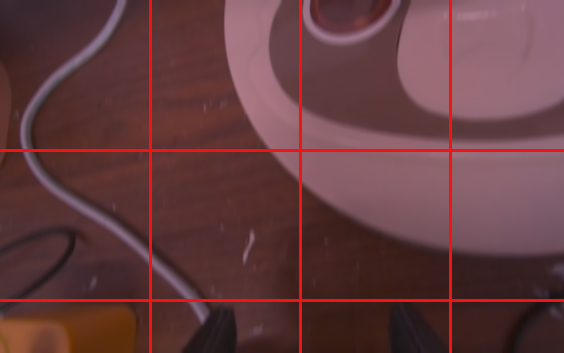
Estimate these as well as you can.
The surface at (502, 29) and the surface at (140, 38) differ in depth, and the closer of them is the surface at (502, 29).
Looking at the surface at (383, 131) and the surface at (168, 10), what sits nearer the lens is the surface at (383, 131).
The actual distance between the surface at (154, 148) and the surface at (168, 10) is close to 85 mm.
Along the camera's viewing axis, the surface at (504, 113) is 93 mm out.
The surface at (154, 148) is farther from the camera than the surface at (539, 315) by 64 mm.
